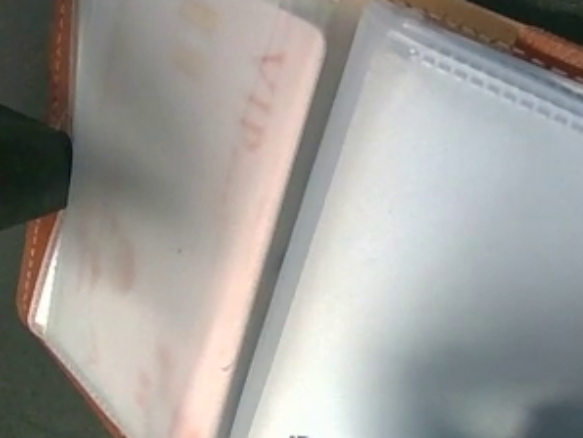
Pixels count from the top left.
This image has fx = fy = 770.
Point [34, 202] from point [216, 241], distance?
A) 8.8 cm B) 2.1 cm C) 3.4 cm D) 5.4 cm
D) 5.4 cm
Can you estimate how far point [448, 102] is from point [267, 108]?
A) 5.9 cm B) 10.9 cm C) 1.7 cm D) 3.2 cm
D) 3.2 cm
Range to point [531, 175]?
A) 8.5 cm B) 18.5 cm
A) 8.5 cm
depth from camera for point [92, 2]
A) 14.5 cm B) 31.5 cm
A) 14.5 cm
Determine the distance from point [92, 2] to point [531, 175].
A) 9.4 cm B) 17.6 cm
A) 9.4 cm
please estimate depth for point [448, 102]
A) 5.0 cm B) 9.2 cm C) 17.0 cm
B) 9.2 cm
